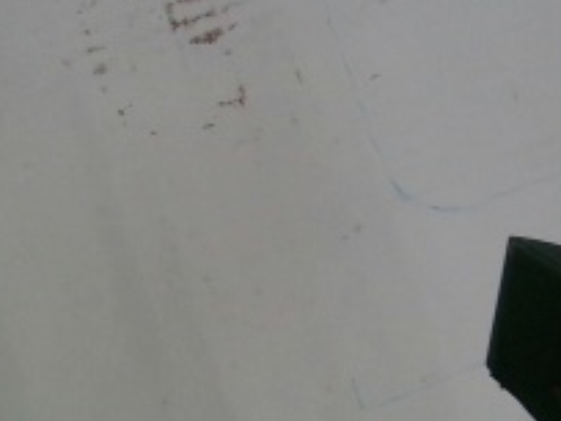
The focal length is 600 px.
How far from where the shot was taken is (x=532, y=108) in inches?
13.10

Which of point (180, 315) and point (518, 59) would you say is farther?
point (518, 59)

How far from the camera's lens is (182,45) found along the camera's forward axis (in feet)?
0.937

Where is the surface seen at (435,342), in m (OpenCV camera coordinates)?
(0.071, 0.063, 0.298)

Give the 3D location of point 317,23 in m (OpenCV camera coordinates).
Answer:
(0.017, -0.093, 0.307)

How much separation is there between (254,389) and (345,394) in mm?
43

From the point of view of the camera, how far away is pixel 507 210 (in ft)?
1.049

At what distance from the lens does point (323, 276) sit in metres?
0.287

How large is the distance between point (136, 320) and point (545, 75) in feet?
0.800

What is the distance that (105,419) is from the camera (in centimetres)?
25.0

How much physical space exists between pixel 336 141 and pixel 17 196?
15.3 centimetres

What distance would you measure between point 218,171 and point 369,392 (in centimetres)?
12.4

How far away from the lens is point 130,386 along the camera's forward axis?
0.838ft

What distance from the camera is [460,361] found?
0.300 metres

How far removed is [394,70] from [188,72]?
104 millimetres

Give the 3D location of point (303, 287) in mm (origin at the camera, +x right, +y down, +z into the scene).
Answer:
(10, 36, 284)

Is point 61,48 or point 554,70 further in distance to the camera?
point 554,70

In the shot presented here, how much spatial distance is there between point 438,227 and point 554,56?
11.4cm

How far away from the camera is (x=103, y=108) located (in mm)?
270

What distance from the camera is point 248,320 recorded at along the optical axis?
275 millimetres

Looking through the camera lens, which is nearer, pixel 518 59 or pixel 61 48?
pixel 61 48
